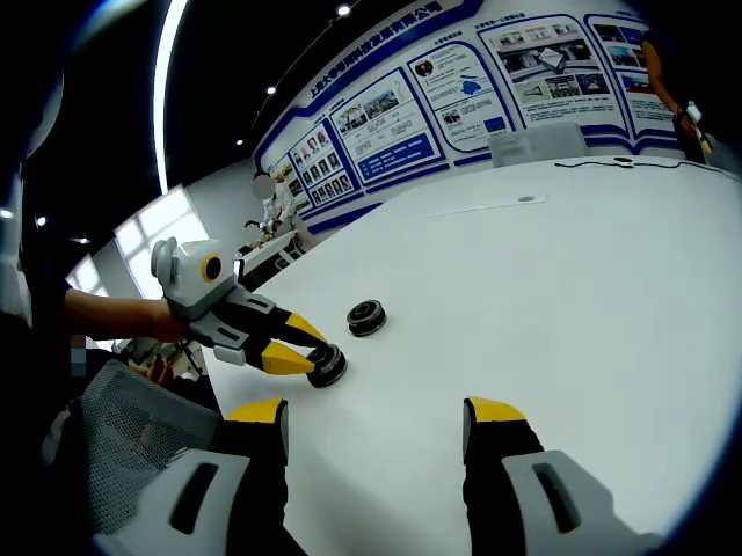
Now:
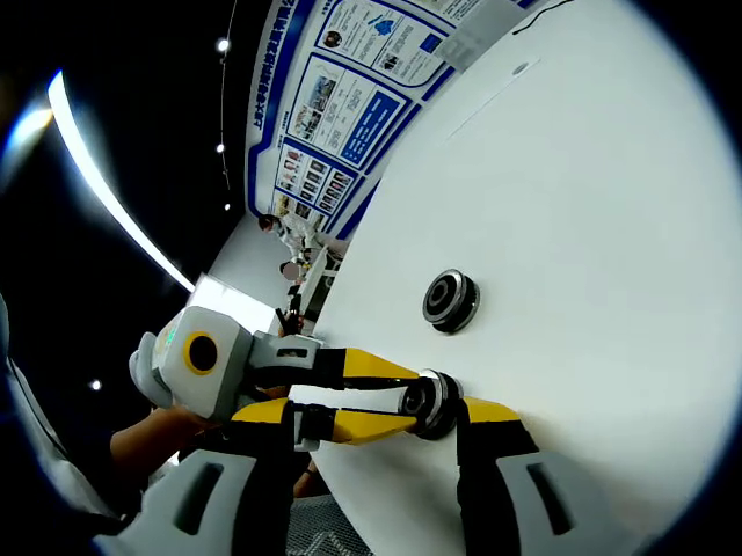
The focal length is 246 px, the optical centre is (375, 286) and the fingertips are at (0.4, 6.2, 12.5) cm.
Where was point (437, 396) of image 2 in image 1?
[332, 359]
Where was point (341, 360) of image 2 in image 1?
[286, 316]
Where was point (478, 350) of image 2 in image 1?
[366, 350]
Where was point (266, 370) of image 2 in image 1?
[233, 305]
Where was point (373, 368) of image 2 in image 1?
[304, 327]
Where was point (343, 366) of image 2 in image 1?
[287, 319]
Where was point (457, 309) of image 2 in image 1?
[366, 323]
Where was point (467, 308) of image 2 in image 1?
[373, 326]
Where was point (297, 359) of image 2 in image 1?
[258, 306]
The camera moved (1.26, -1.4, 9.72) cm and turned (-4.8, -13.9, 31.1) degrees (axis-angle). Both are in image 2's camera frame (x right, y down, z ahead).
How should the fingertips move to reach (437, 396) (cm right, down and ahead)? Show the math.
Match in image 1: (332, 359)
Lens distortion: small
Corrected for the turn = (332, 359) rotated by (4.8, 13.9, -31.1) degrees = (427, 334)
Disparity in y = 334 − 396 = -62 px
Pixels from centre = 334 − 286 = 48 px
Depth = (focal length × move down − pixels from centre × move ahead) ÷ disparity = (246 × (-1.4) − 48 × 9.72) ÷ (-62) = (-344.4 − 466.56) ÷ (-62) = -810.96 ÷ (-62) = 13.1 cm
Right of the camera ≈ 3.6 cm
Down from the camera ≈ 6.4 cm
From the fingertips = (right, down, depth) − fingertips = (3.6, 6.4, 13.1) − (0.4, 6.2, 12.5) = (3.2, 0.2, 0.6) cm
Is that point where the fingertips would close? maybe
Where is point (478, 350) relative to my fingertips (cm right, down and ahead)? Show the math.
Match in image 1: (366, 350)
Lens distortion: small
Corrected for the turn = (366, 350) rotated by (4.8, 13.9, -31.1) degrees = (453, 310)
Disparity in y = 310 − 350 = -40 px
Pixels from centre = 310 − 286 = 24 px
Depth = (focal length × move down − pixels from centre × move ahead) ÷ disparity = (246 × (-1.4) − 24 × 9.72) ÷ (-40) = (-344.4 − 233.28) ÷ (-40) = -577.68 ÷ (-40) = 14.4 cm
Right of the camera ≈ 6.6 cm
Down from the camera ≈ 4.1 cm
From the fingertips = (right, down, depth) − fingertips = (6.6, 4.1, 14.4) − (0.4, 6.2, 12.5) = (6.2, -2.1, 1.9) cm
Is that point where the fingertips would close? no
